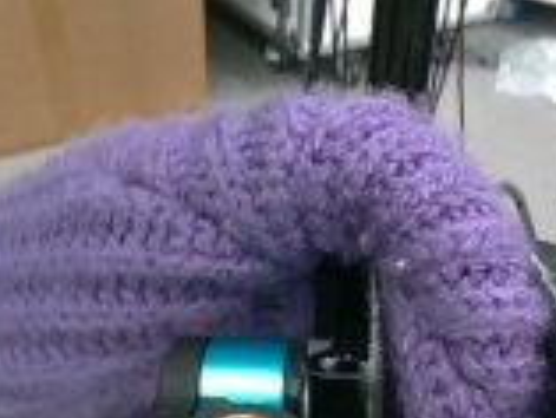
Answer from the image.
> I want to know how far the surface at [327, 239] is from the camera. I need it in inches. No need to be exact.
Judging by eye, the surface at [327, 239] is 4 in from the camera.
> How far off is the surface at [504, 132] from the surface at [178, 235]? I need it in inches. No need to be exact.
In the real scene, the surface at [178, 235] and the surface at [504, 132] are separated by 78 in, point to point.
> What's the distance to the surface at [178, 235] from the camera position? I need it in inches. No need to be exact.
From the viewpoint of this photo, the surface at [178, 235] is 4 in away.
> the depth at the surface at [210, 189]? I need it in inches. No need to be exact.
The photo places the surface at [210, 189] at a depth of 4 in.
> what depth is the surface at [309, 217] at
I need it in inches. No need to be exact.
In this image, the depth of the surface at [309, 217] is roughly 4 in.
